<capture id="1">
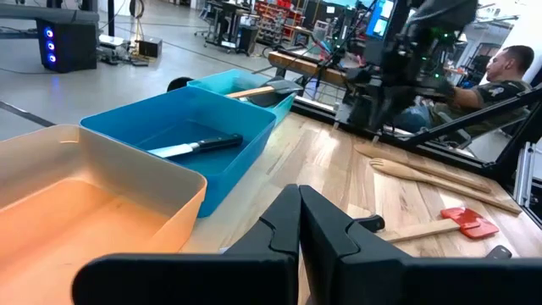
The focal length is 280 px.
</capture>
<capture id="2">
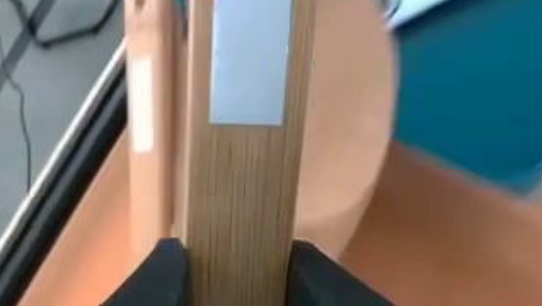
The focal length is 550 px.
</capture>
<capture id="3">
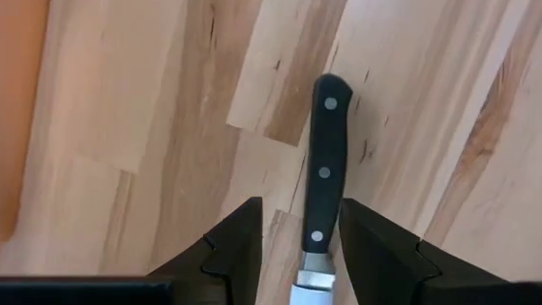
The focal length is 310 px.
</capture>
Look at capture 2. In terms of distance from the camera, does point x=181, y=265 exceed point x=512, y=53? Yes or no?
No
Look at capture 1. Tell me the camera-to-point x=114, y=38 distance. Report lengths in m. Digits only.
3.59
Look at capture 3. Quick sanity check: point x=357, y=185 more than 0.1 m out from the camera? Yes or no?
Yes
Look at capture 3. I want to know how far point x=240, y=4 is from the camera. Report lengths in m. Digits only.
0.18
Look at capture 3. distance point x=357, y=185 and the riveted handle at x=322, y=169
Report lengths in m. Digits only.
0.03
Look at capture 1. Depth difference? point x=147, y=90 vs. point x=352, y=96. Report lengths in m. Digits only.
2.26
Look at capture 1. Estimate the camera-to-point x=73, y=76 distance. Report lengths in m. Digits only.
2.90
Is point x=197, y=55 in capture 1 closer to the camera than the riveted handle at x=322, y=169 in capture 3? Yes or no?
No
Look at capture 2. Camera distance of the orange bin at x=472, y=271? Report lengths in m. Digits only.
0.24
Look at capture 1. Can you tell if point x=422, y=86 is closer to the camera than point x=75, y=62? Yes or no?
Yes
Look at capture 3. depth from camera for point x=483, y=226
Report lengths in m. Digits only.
0.18
